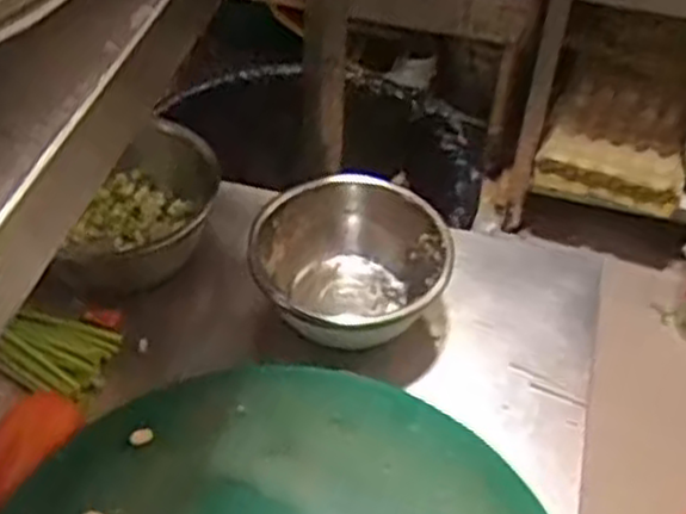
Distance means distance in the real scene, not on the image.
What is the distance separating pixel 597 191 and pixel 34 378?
1186 mm

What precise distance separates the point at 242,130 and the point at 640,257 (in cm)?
81.9

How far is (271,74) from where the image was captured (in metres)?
1.241

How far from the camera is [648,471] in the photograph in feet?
6.311

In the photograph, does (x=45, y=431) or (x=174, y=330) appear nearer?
(x=45, y=431)

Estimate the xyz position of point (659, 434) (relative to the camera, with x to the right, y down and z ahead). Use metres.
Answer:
(0.657, 0.369, 1.891)

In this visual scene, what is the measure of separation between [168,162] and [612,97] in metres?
1.057

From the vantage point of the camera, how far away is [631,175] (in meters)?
1.624

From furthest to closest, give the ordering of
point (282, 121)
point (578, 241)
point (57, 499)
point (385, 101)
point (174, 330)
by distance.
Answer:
point (578, 241) > point (282, 121) > point (385, 101) > point (174, 330) > point (57, 499)

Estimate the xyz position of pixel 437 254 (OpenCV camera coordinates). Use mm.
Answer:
(81, -2, 787)

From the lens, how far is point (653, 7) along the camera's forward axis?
1.420 metres

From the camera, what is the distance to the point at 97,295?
79.2 centimetres

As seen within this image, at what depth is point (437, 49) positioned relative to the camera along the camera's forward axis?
5.235 feet

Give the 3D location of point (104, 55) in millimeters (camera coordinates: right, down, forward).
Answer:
(-95, -80, 362)

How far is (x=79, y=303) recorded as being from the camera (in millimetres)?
790

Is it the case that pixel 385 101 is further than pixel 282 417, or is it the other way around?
pixel 385 101

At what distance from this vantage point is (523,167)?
1824 millimetres

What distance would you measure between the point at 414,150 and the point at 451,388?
50.9cm

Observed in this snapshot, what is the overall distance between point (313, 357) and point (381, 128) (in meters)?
0.493

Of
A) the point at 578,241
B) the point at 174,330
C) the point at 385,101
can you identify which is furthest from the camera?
the point at 578,241

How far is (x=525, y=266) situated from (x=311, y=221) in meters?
0.219

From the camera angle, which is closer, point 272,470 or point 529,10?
point 272,470

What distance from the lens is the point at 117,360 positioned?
0.773 meters
